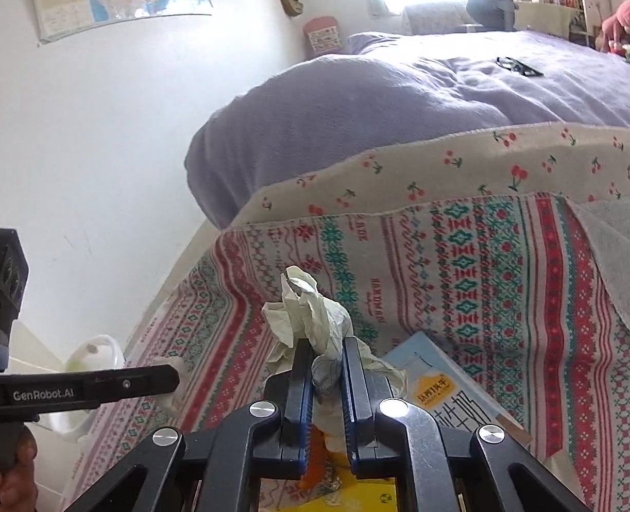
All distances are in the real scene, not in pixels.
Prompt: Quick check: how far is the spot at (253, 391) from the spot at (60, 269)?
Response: 638 millimeters

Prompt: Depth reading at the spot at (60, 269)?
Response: 576 millimeters

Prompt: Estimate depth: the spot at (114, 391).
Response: 140 millimeters

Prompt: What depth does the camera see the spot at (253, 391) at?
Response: 266 millimeters

